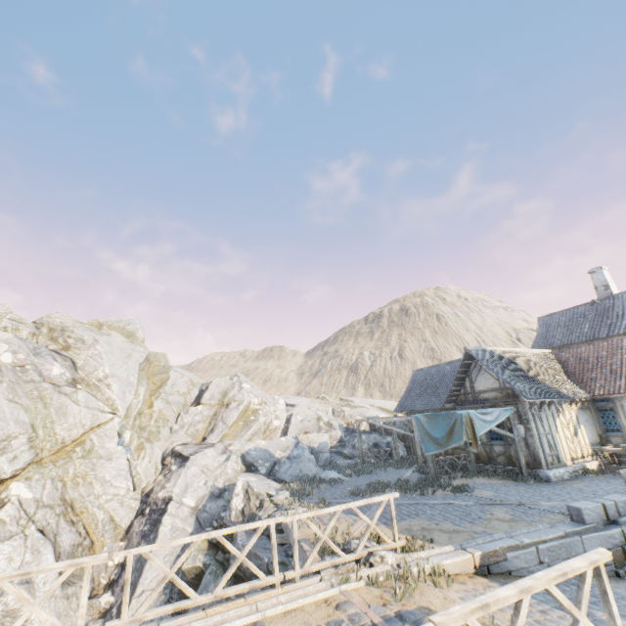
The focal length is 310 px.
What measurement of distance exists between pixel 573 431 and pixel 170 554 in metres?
20.1

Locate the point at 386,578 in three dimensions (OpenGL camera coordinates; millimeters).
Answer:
(1469, -5283, -6227)

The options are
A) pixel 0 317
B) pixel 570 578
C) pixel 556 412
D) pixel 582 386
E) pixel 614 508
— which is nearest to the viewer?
pixel 570 578

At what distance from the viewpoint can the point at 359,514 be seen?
282 inches

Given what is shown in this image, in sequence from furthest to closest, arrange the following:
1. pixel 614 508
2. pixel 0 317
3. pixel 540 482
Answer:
pixel 0 317
pixel 540 482
pixel 614 508

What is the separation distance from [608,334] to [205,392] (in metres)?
28.3

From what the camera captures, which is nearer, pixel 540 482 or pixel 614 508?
pixel 614 508

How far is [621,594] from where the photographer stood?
21.5 ft

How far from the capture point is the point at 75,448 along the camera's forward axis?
53.4 feet

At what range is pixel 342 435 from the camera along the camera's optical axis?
85.1 ft

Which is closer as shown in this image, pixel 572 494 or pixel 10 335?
pixel 572 494

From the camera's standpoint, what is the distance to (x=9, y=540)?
12.5 metres

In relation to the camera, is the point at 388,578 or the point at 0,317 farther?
the point at 0,317

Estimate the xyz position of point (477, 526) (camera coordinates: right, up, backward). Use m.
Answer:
(4.73, -6.13, -8.98)

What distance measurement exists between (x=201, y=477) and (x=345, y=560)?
13.6 meters

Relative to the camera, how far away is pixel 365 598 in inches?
223

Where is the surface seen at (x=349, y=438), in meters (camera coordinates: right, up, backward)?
(2.94, -10.09, -25.12)

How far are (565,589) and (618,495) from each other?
4305 millimetres

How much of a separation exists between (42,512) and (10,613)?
10.9ft

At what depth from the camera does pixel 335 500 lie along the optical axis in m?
13.0

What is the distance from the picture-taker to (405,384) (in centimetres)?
7531

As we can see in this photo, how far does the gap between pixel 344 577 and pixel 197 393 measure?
2300 cm

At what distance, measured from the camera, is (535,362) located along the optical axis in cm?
1827
